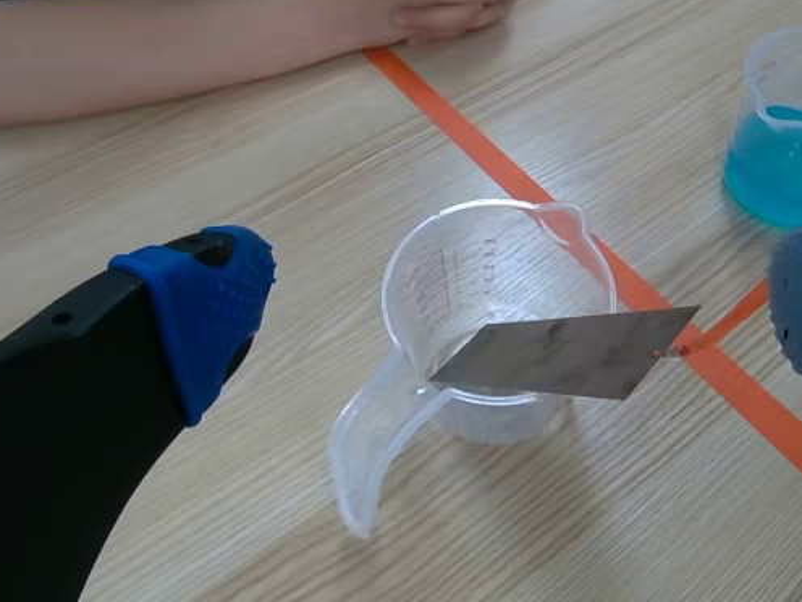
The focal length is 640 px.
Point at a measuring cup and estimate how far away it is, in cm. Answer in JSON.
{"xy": [489, 261], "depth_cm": 30.0}
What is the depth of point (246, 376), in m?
0.331
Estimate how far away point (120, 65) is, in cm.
43.0
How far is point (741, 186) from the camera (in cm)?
37.6
